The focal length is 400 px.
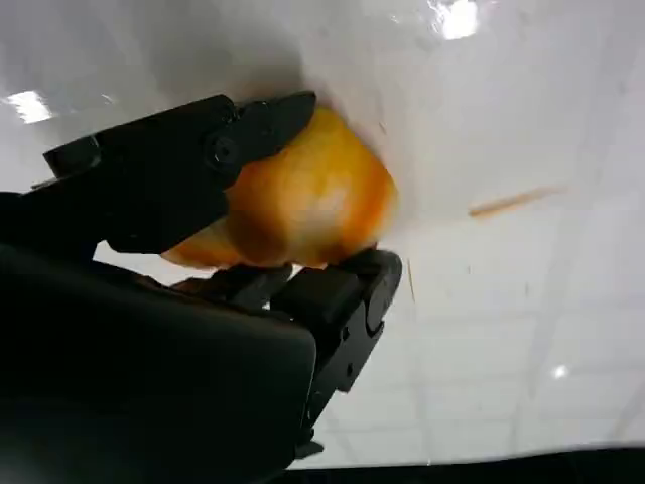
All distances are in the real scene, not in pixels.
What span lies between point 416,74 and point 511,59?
3.3 cm

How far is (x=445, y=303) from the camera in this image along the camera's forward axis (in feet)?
0.778

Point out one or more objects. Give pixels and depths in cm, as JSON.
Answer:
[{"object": "bread", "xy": [303, 197], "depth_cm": 11.8}]

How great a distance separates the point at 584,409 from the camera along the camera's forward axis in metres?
0.330

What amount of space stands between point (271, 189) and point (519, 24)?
0.331 feet

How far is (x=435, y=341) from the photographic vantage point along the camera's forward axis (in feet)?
0.875

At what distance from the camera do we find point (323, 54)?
0.140m

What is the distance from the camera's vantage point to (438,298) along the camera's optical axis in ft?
0.768

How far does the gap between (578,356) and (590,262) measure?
0.101 meters

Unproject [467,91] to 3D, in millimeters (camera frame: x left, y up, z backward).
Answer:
(-54, 58, -147)

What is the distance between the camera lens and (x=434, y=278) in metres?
0.222

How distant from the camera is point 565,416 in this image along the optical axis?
1.117 ft

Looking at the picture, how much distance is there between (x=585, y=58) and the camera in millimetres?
138

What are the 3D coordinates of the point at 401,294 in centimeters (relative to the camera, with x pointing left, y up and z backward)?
(-4.6, -2.9, -23.3)

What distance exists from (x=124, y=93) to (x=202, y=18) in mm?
45

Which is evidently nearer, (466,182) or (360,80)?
(360,80)

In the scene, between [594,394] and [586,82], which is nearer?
[586,82]

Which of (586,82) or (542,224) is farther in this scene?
(542,224)
